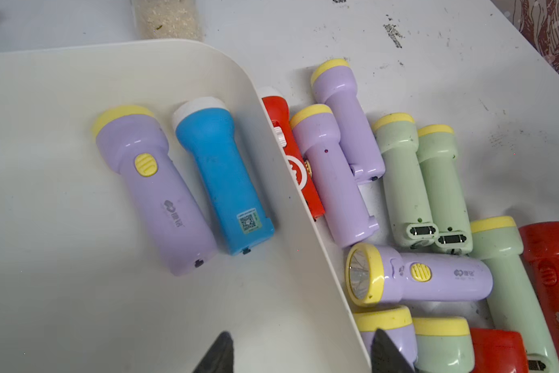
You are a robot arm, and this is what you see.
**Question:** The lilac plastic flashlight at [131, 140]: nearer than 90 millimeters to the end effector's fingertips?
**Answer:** Nope

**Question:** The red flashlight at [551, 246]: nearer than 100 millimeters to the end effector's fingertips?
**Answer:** Nope

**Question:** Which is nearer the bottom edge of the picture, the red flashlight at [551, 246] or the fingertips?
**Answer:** The fingertips

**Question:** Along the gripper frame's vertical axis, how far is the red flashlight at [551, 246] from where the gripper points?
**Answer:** 77 millimeters down

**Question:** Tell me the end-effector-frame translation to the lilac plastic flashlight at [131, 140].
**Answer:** 120 millimeters left, 28 millimeters up, 123 millimeters forward

